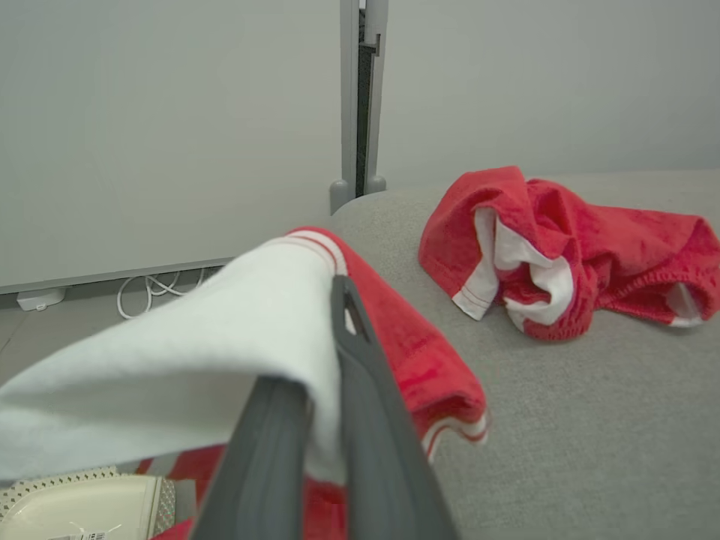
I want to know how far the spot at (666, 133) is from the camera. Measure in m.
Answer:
0.823 meters or so.
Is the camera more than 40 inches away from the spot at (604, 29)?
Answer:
no
